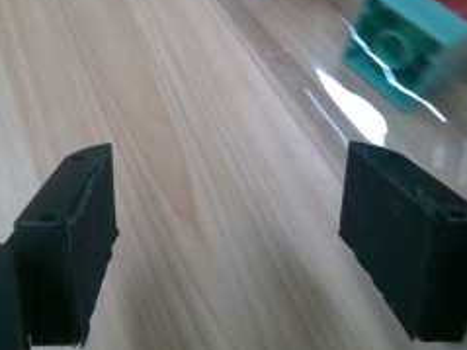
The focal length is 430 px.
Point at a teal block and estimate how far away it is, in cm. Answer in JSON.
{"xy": [419, 38], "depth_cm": 13.4}
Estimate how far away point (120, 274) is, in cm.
11.7
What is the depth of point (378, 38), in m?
0.144
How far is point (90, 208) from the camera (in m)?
0.077
